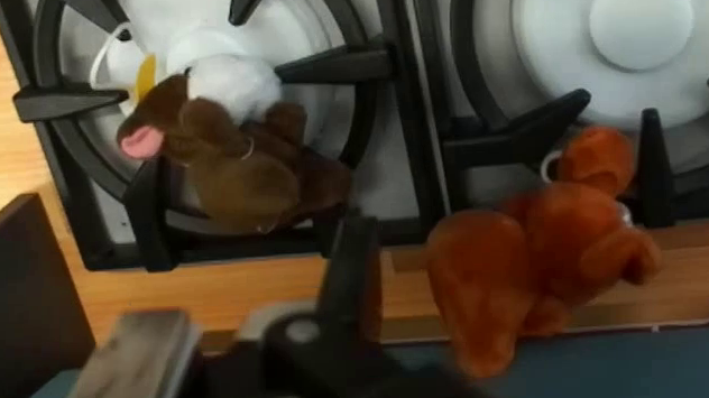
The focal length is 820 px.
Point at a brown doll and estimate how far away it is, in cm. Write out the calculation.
Pixel: (265, 183)
Edge pixels: (155, 86), (318, 212)
Apparent size = sqrt((318 - 155)^2 + (212 - 86)^2) = 206 px
Real size ≈ 6.0 cm
Distance = focal length * real size / apparent size = 820 * 6.0 / 206 = 23.9 cm
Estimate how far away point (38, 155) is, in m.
0.317
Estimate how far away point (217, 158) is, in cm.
23.4
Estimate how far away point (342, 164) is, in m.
0.259
